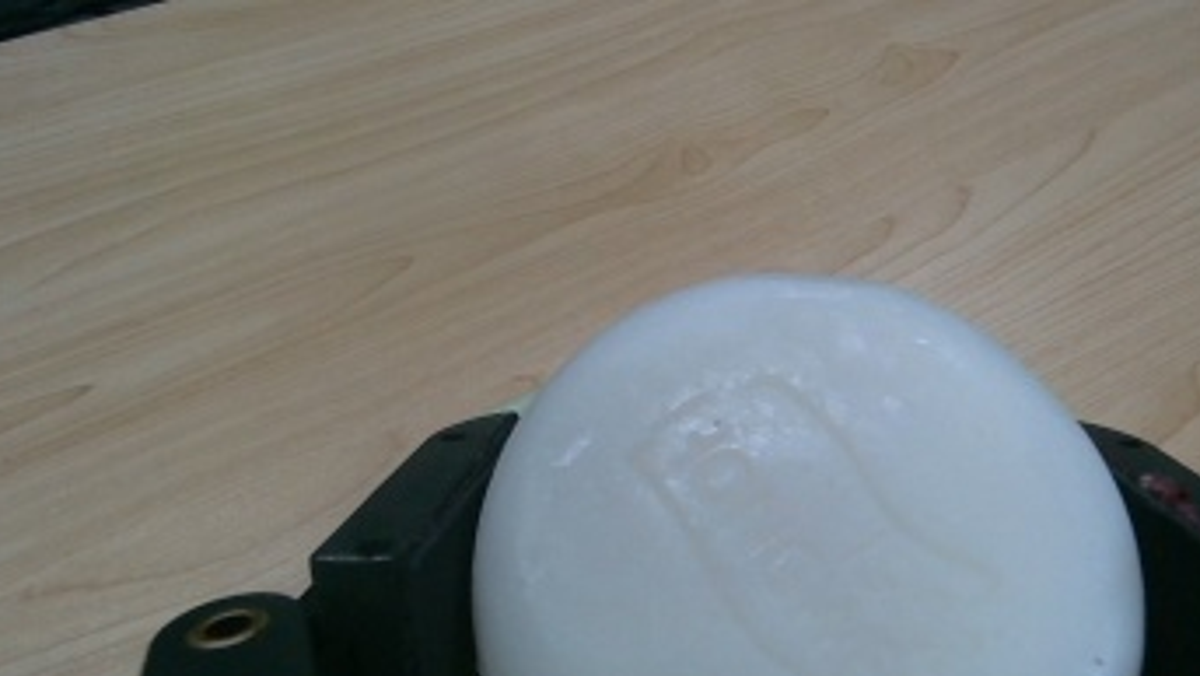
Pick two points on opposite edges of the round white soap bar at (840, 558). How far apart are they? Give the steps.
Actual size ≈ 6.3 cm
Endpoints: (477, 558), (1135, 558)
Size in the image = 1135 - 477 = 658 px
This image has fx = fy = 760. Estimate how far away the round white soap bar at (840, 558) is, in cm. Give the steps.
Depth = focal length × actual size / size in the image = 760 × 6.3 / 658 = 7.3 cm
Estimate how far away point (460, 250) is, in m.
0.25
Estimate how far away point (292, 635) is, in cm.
6.4
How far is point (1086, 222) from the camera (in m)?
0.27
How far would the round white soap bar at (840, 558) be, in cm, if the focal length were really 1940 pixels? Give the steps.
Depth = focal length × actual size / size in the image = 1940 × 6.3 / 658 = 18.6 cm
